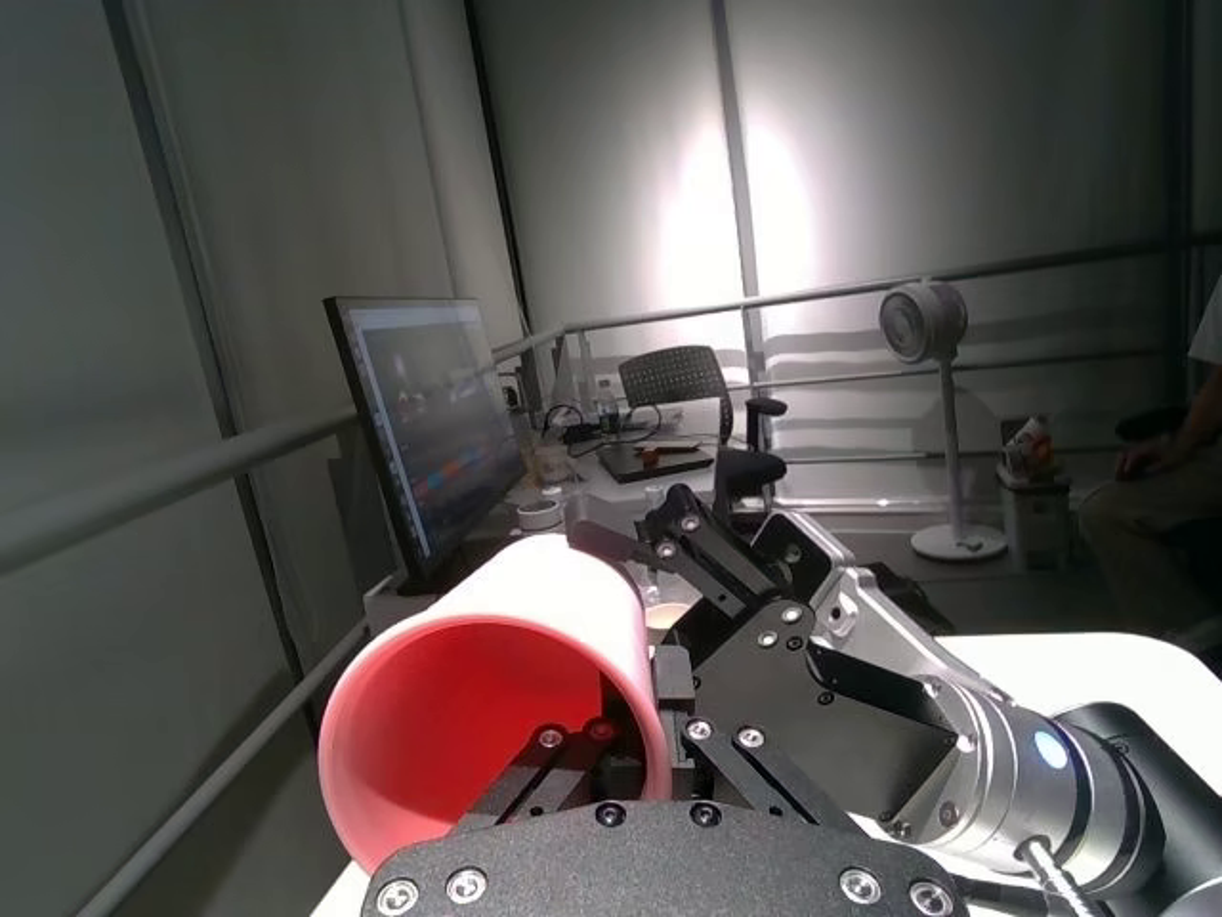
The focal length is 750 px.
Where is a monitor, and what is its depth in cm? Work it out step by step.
Pixel: (417, 354)
Endpoints: (400, 301), (469, 530)
Size in pixels = √((469 - 400)² + (530 - 301)²) = 239 px
Real size ≈ 35.6 cm
Depth = focal length · real size / size in pixels = 750 · 35.6 / 239 = 111.7 cm
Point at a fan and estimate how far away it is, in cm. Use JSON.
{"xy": [923, 316], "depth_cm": 233.5}
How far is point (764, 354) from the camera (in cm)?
294.2
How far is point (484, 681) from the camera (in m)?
0.204
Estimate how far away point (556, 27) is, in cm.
278.1
